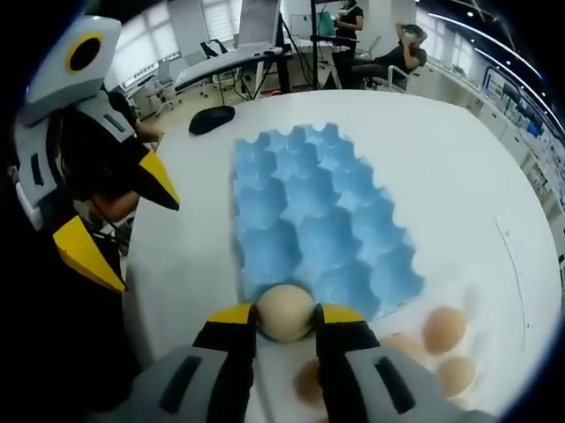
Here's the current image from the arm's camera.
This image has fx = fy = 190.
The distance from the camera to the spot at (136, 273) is 17.3 cm.
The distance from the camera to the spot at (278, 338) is 10.1 cm.
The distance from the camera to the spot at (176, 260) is 18.0 cm.
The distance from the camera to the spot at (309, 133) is 23.1 cm.
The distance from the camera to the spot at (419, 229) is 17.5 cm.
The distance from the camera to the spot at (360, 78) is 125.8 cm.
